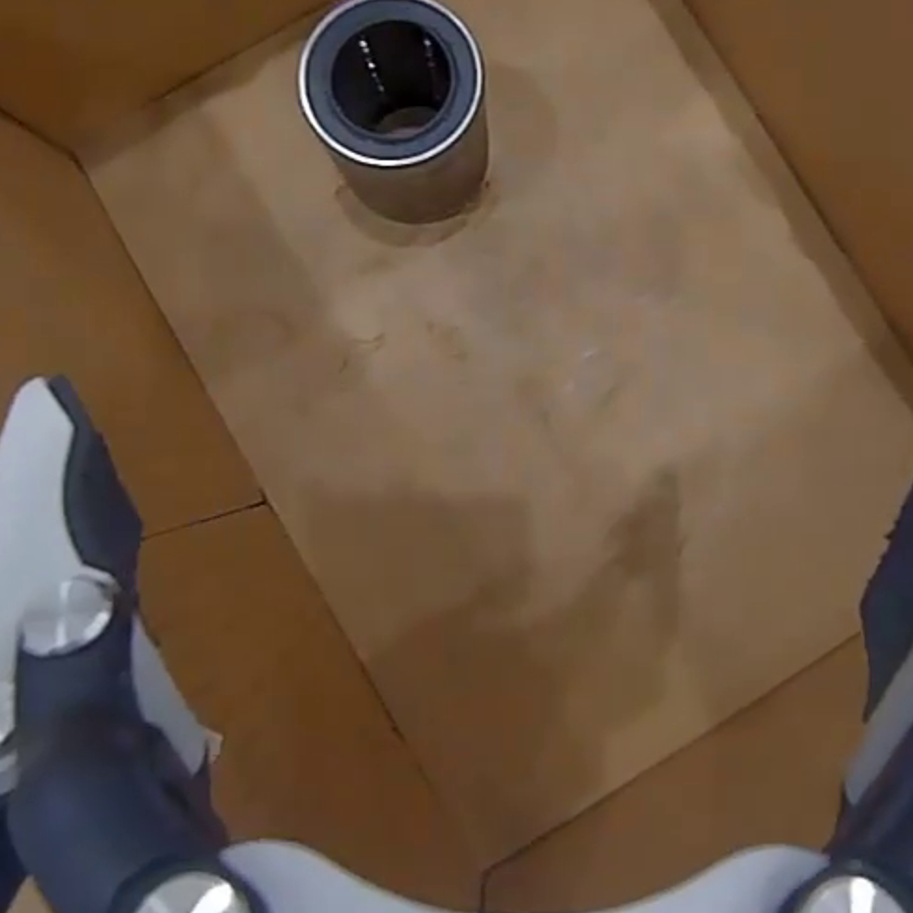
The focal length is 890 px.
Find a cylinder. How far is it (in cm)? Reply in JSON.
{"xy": [390, 77], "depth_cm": 27.7}
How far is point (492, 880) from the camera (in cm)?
28.2
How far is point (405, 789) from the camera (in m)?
0.266
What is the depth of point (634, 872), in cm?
24.5
